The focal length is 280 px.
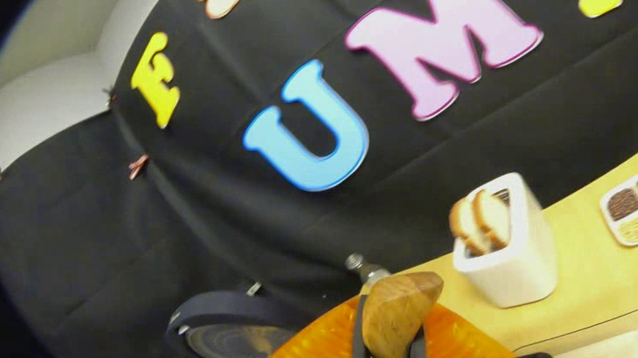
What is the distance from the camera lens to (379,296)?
0.093 meters

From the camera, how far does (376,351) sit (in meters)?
0.083

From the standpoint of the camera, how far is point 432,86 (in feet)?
1.669

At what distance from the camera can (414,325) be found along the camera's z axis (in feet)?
0.281

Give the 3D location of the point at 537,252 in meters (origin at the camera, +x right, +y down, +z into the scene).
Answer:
(0.287, 0.119, 0.278)

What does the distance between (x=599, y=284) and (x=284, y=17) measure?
0.877 m

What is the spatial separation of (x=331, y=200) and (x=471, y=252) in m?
0.419

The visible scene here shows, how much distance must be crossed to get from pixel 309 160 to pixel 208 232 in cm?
47.1

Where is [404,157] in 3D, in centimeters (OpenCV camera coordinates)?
(19.2, -5.4, 60.2)

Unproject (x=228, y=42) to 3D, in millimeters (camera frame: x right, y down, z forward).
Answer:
(-268, -405, 642)

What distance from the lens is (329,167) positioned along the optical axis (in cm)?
68.0

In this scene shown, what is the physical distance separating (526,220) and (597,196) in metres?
0.263

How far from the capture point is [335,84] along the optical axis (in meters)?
0.584

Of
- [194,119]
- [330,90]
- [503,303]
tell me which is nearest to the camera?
[503,303]

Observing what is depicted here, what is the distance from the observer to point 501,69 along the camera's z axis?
438 millimetres

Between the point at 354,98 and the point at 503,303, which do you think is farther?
the point at 354,98

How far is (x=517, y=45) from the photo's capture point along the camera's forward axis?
400 mm

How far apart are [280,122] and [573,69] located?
2.359 ft

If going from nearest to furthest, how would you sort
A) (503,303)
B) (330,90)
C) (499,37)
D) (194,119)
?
1. (503,303)
2. (499,37)
3. (330,90)
4. (194,119)

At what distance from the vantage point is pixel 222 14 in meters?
0.606

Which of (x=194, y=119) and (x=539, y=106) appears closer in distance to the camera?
(x=539, y=106)

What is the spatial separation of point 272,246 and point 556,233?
776 mm
